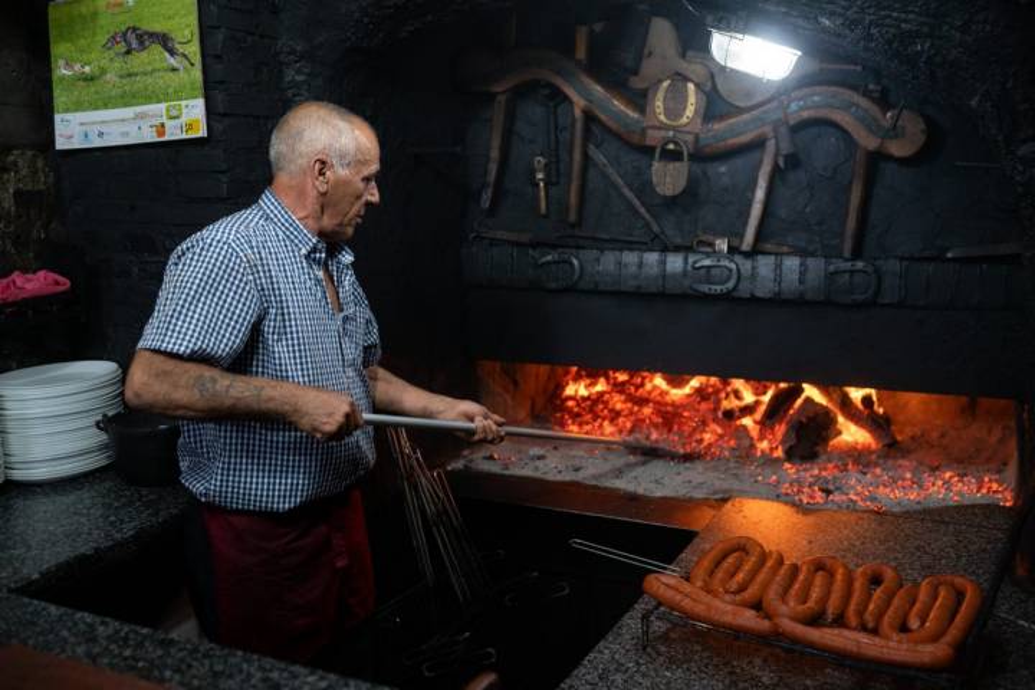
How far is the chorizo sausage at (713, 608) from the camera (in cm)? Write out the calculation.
Edges: (645, 578), (774, 635)
Actual size ≈ 36.2 cm
Apparent size = √((774 − 645)² + (635 − 578)²) = 141 px
Focal length ≈ 870 px
Depth = focal length × actual size ÷ apparent size = 870 × 36.2 ÷ 141 = 223.4 cm
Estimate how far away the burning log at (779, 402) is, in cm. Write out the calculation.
Edges: (795, 383), (765, 426)
Actual size ≈ 31.4 cm
Apparent size = √((795 − 765)² + (426 − 383)²) = 52 px
Depth = focal length × actual size ÷ apparent size = 870 × 31.4 ÷ 52 = 525.3 cm
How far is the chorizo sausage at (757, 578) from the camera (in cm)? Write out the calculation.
Edges: (770, 550), (737, 604)
Actual size ≈ 17.2 cm
Apparent size = √((770 − 737)² + (604 − 550)²) = 63 px
Depth = focal length × actual size ÷ apparent size = 870 × 17.2 ÷ 63 = 237.5 cm
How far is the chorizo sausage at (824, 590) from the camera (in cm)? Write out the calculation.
Edges: (827, 556), (827, 624)
Actual size ≈ 18.2 cm
Apparent size = 624 − 556 = 68 px
Depth = focal length × actual size ÷ apparent size = 870 × 18.2 ÷ 68 = 232.9 cm
